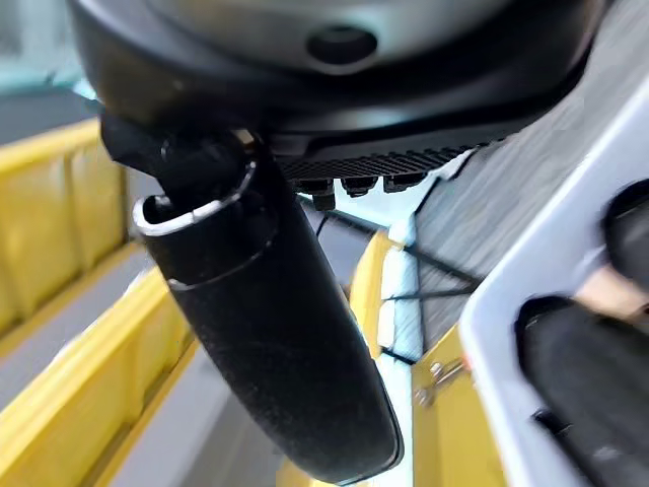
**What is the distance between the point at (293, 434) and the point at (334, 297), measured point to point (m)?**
Just about 0.036 m.

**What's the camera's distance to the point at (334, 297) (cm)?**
It's 7.1 cm away.

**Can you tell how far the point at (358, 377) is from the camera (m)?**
Its depth is about 0.076 m.

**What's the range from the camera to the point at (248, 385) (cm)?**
Maybe 7.0 cm.

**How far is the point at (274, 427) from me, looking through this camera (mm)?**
Maybe 76 mm.

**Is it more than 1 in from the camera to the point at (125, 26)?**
yep

